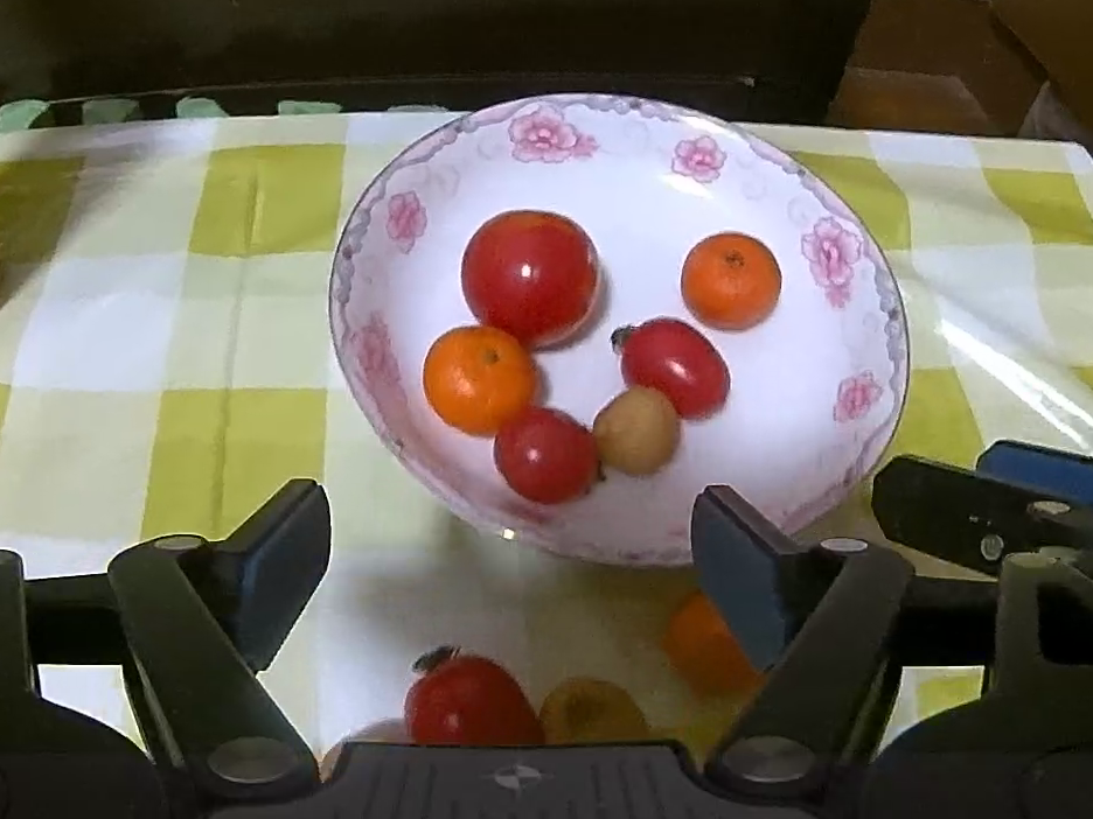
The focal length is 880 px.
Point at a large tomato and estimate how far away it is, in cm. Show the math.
Position in the image: (528, 267)
Edge pixels: (469, 242), (592, 304)
Apparent size = √((592 − 469)² + (304 − 242)²) = 138 px
Physical size ≈ 4.2 cm
Distance from the camera = focal length × physical size / apparent size = 880 × 4.2 / 138 = 26.8 cm
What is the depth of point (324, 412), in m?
0.271
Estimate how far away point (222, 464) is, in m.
0.255
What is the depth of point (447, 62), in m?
0.387
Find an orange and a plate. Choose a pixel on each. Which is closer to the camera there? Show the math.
Orange: pixel (475, 373), depth ≈ 24.7 cm
Plate: pixel (651, 179), depth ≈ 32.7 cm
Compare the depths: 24.7 < 32.7
Answer: orange
